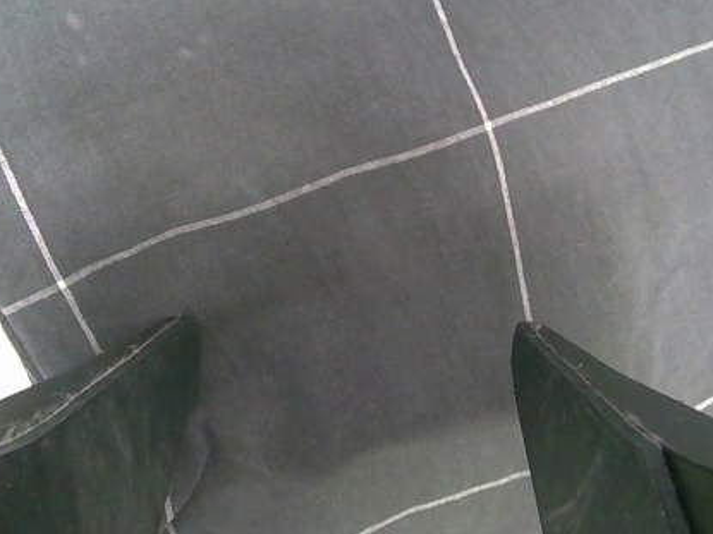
Q1. The point at [102, 406]: more than 0.04 m from the lens or not?
A. No B. Yes
A1. B

Q2. please estimate depth for the point at [311, 342]
A. 0.22 m B. 0.15 m
A2. B

Q3. dist the point at [217, 371] to the point at [195, 500]?
A. 0.06 m B. 0.02 m C. 0.12 m D. 0.03 m
A3. D

Q4. which one closer to camera, the point at [607, 507] or the point at [294, 52]?
A. the point at [607, 507] B. the point at [294, 52]
A4. A

Q5. Depth of the point at [217, 371] from the viewer?
A. 0.27 m B. 0.15 m
A5. B

Q6. Does the gap between the lens and the point at [195, 500] exceed 0.1 m?
A. Yes B. No
A6. A

Q7. Compute the depth of the point at [555, 497] in camera coordinates.
A. 0.11 m B. 0.05 m
A7. A

